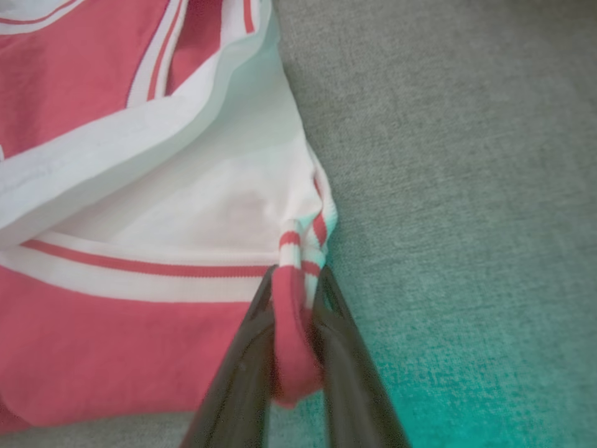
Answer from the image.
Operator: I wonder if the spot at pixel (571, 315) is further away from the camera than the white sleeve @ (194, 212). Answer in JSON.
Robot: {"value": false}
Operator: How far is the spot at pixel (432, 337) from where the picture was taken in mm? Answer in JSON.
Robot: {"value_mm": 88}
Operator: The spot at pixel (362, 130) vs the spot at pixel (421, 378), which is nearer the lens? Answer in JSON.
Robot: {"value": "spot at pixel (421, 378)"}
